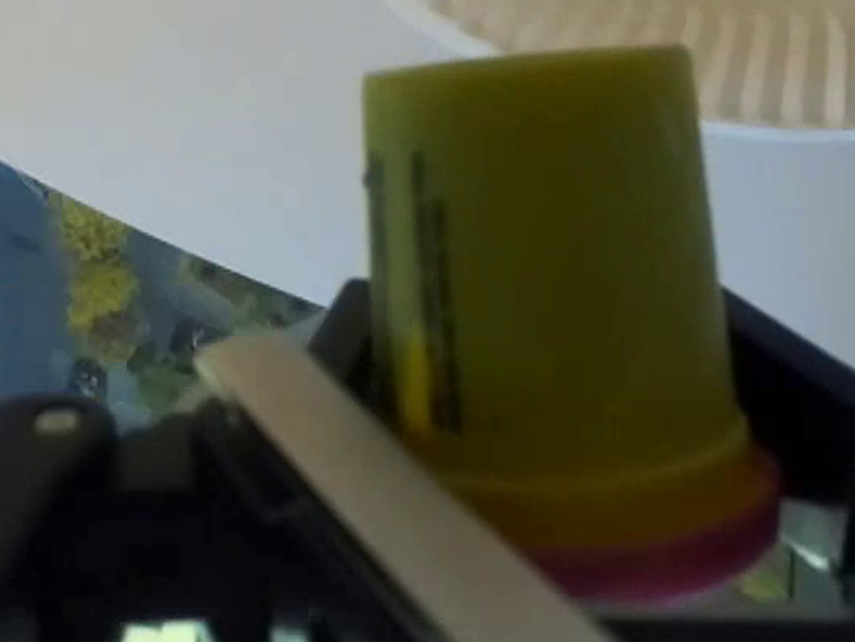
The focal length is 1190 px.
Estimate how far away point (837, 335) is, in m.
0.376
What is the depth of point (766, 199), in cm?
33.0
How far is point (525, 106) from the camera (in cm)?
12.3
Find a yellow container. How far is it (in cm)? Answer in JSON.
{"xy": [550, 324], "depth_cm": 12.0}
